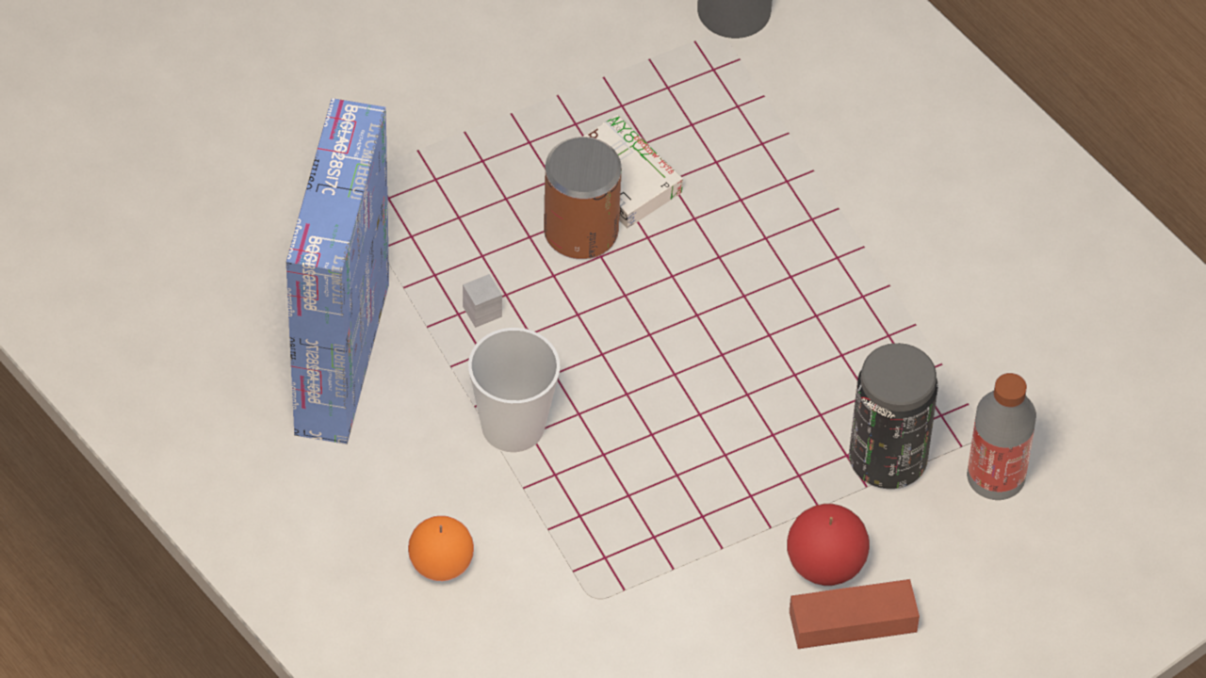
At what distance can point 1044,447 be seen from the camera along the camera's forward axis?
4798mm

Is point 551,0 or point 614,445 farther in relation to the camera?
point 551,0

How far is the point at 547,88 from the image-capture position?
5.03 metres

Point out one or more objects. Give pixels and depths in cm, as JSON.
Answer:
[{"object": "block", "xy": [854, 614], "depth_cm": 465.2}, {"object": "box", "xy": [338, 270], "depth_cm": 454.5}]

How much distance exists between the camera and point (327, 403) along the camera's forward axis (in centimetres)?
472.7

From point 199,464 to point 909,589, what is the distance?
2.249 feet

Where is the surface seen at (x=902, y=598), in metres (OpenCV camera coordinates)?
(0.278, 0.241, 4.663)

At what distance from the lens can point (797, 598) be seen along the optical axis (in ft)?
15.29

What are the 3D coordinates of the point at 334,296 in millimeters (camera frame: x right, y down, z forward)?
(-245, -39, 4579)

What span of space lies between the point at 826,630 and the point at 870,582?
0.286ft

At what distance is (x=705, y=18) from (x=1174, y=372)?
61.4cm

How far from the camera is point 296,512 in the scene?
15.536 feet

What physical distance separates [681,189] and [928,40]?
32.1 cm

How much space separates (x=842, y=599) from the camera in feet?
15.29

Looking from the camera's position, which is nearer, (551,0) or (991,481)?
(991,481)

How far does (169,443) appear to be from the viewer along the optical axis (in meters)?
4.78

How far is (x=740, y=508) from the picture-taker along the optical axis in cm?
474.9
